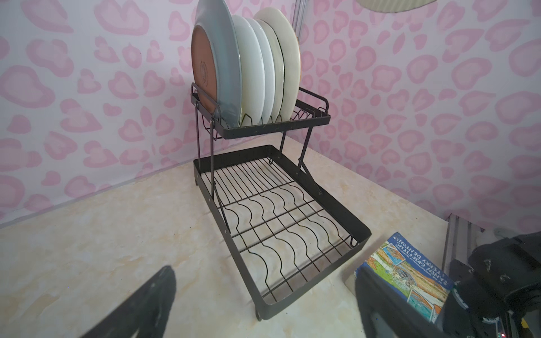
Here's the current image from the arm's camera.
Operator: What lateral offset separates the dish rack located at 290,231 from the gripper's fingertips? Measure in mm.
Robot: 69mm to the right.
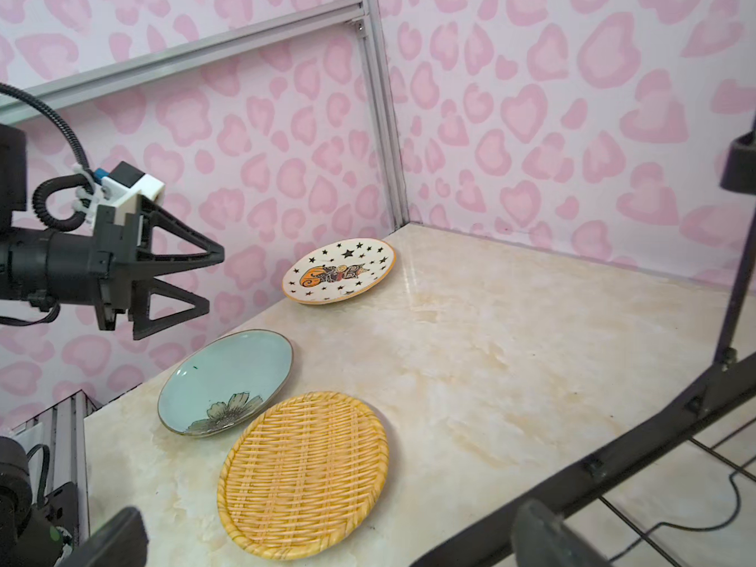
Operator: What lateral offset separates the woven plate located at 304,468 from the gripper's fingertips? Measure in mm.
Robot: 19mm to the left.
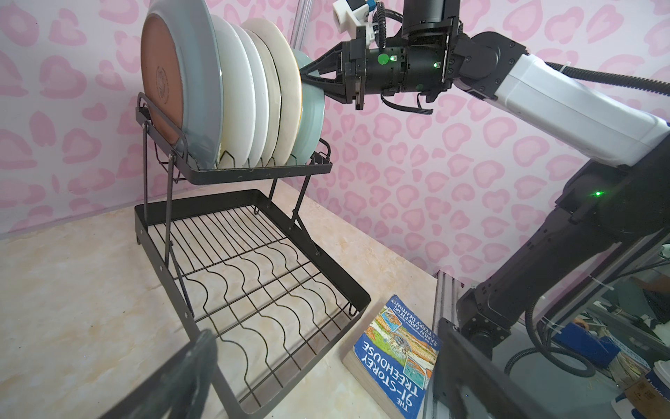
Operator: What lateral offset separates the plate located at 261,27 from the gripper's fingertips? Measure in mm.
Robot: 82mm to the left.
